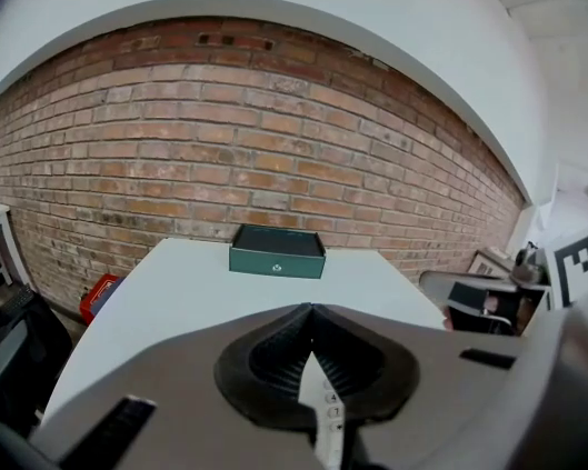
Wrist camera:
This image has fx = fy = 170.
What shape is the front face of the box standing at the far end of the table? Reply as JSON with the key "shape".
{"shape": "rectangle"}
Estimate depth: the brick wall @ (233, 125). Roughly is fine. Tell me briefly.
The distance from the camera to the brick wall @ (233, 125) is 405 millimeters.
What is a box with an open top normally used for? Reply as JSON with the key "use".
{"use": "holding or storing things"}
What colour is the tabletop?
White
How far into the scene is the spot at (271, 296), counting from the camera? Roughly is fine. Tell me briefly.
The spot at (271, 296) is at a depth of 376 millimeters.
